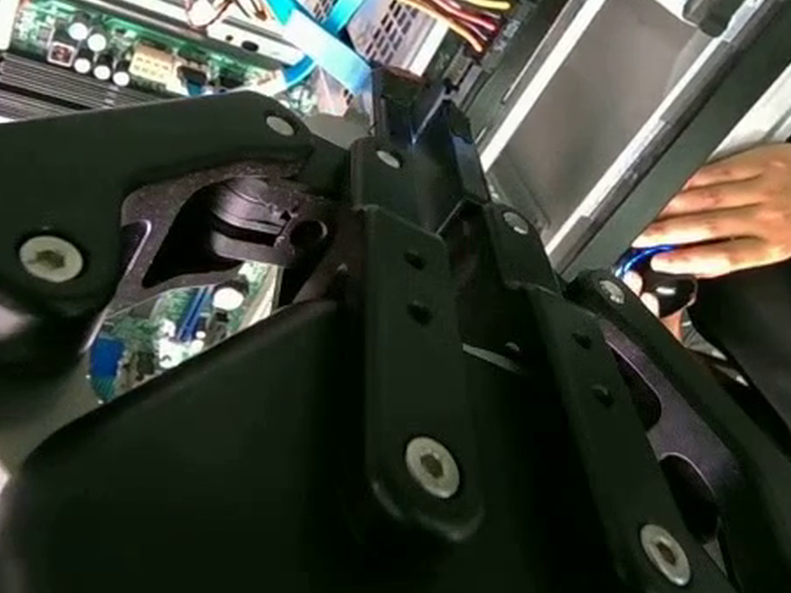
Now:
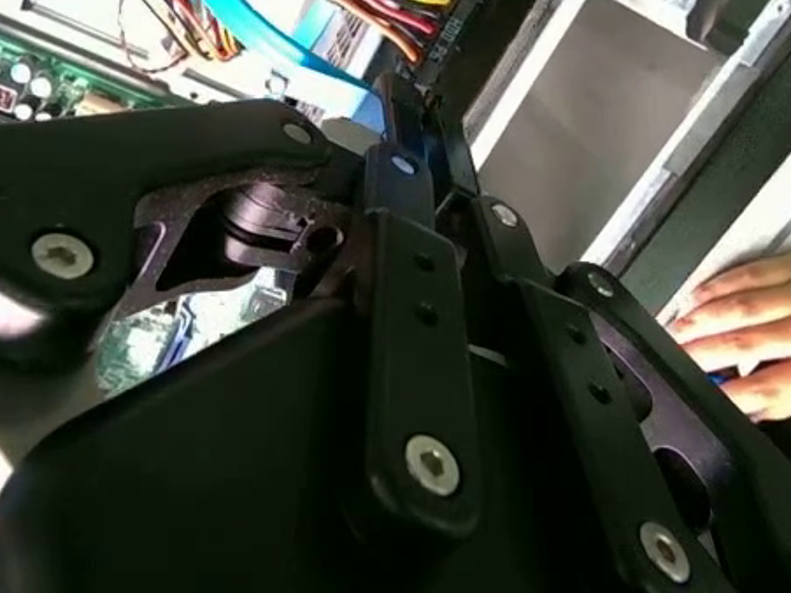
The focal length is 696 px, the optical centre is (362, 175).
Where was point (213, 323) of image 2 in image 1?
hidden
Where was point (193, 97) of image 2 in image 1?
[229, 40]
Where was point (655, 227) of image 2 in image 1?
[652, 162]
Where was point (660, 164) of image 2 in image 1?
[658, 115]
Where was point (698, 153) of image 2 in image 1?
[687, 107]
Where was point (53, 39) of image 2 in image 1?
out of view
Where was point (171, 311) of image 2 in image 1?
hidden
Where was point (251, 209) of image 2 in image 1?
moved
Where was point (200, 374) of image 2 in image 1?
on the gripper
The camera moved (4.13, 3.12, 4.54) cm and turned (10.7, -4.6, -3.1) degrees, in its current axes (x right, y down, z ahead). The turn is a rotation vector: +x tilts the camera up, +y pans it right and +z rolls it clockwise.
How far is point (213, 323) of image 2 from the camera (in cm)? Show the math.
Same point in image 1: hidden, so can't triangulate
Estimated depth ≈ 36.8 cm
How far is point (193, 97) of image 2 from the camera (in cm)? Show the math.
Same point in image 1: (229, 40)
Lens distortion: small
Corrected for the turn = (229, 40) rotated by (-10.7, 4.6, 3.1) degrees = (292, 167)
Parallax in x = 292 − 193 = 99 px
Pixels from centre = 292 − 362 = -70 px
Depth = (focal length × move right − pixels from centre × move ahead) / parallax = (696 × 4.13 − (-70) × 4.54) / 99 = (2874.48 − (-317.8)) / 99 = 3192.28 / 99 = 32.2 cm
